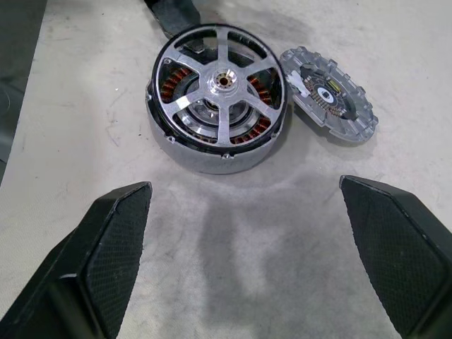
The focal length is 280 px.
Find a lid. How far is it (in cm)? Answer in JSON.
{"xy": [330, 98], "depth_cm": 20.6}
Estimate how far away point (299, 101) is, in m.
0.177
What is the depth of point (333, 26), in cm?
26.7
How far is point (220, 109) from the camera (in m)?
0.167
